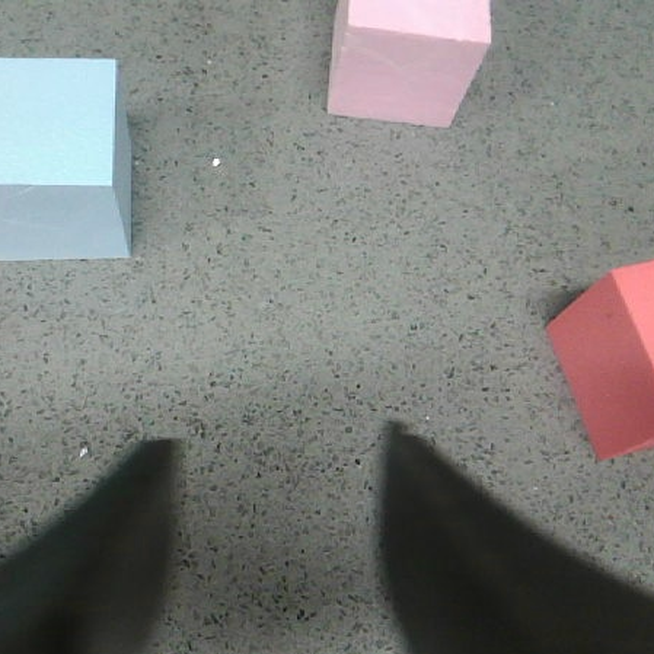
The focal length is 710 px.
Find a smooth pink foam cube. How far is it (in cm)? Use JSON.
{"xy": [647, 343], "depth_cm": 25.8}
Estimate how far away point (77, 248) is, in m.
0.311
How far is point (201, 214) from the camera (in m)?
0.333
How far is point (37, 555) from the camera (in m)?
0.080
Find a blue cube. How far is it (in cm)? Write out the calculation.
Pixel: (38, 171)
Endpoints: (38, 58), (38, 258)
Span in the image = 258 - 58 = 200 px
Physical span ≈ 8.2 cm
Distance = focal length · physical span / span in the image = 710 · 8.2 / 200 = 29.1 cm
